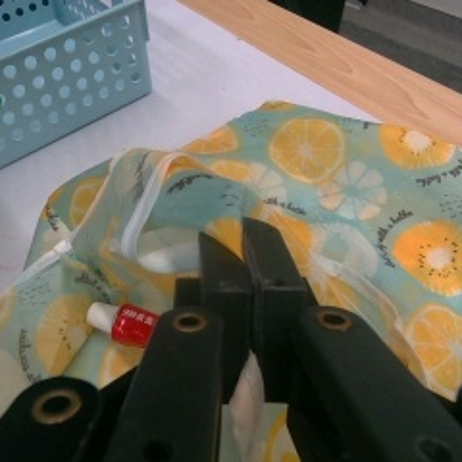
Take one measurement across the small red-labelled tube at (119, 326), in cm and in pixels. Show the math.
Physical span: about 1.8 cm
Edges: (115, 339), (126, 304)
Span in the image = sqrt((126 - 115)^2 + (339 - 304)^2) = 37 px
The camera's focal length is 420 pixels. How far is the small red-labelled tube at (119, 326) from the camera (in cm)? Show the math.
Depth = focal length * physical span / span in the image = 420 * 1.8 / 37 = 20.4 cm
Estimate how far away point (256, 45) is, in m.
0.43
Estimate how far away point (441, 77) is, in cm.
135.1
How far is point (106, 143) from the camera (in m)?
0.33
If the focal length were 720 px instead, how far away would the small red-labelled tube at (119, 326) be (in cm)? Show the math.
Depth = focal length * physical span / span in the image = 720 * 1.8 / 37 = 35.0 cm
